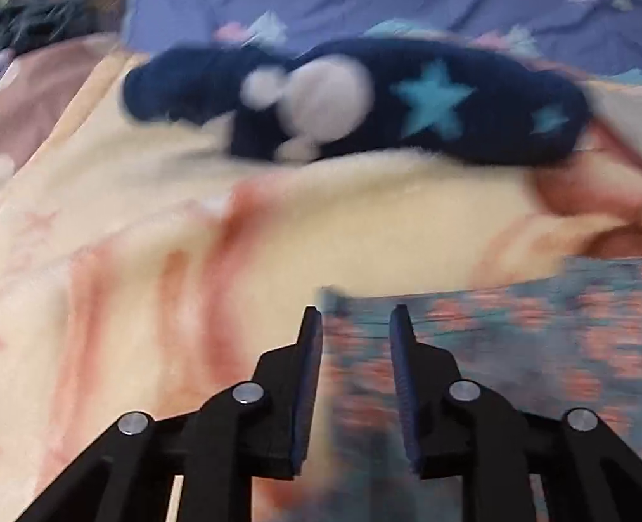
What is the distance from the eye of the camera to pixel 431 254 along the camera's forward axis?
215mm

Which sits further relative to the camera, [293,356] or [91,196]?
[91,196]

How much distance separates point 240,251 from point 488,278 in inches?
5.37

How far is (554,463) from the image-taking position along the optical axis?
6.3 cm

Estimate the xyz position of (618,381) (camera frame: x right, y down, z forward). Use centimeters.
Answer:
(14.8, 6.6, 14.9)

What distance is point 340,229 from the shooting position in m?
0.224

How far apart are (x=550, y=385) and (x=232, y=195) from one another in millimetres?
196

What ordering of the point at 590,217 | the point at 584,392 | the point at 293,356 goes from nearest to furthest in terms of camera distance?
the point at 293,356 → the point at 584,392 → the point at 590,217

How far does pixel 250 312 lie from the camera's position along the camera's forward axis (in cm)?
18.9

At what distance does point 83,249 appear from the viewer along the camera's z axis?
0.202 m

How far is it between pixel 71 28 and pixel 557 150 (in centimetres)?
92.7

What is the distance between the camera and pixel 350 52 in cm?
25.2

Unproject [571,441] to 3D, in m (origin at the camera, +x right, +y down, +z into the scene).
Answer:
(0.048, 0.038, 0.060)

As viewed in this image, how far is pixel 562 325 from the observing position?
17.4 cm

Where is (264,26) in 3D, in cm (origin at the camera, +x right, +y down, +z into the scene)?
(-13.2, -49.5, 72.3)

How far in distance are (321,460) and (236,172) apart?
0.206 metres

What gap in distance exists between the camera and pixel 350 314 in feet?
0.585

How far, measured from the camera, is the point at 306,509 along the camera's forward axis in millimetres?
125

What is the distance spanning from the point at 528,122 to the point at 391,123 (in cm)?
10.7

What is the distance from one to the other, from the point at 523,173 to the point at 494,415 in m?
0.256

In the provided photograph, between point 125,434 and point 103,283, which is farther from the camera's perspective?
point 103,283

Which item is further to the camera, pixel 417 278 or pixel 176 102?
pixel 176 102

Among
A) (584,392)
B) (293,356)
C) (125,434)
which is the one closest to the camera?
(125,434)
